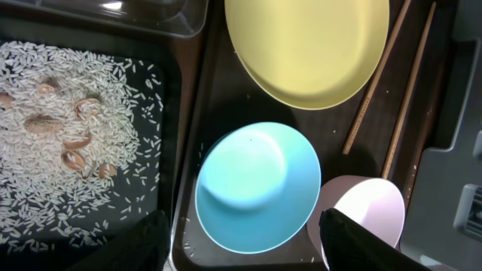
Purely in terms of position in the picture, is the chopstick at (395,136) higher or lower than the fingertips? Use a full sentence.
In the picture, the chopstick at (395,136) appears higher than the fingertips.
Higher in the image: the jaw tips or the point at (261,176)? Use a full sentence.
In the image, the point at (261,176) appears higher than the jaw tips.
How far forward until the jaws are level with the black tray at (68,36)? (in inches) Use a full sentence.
The approach depth from the fingertips to the black tray at (68,36) is about 4.9 in.
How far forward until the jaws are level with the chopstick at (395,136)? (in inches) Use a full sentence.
The approach depth from the fingertips to the chopstick at (395,136) is about 8.5 in.
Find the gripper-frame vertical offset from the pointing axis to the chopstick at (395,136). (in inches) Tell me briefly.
Go 2.7 in down.
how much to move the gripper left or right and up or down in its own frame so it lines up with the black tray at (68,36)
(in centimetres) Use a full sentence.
Move the gripper 13.0 cm to the left and 5.9 cm up.
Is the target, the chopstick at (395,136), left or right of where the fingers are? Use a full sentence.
In the photo, the chopstick at (395,136) is found to the right of the gripper.
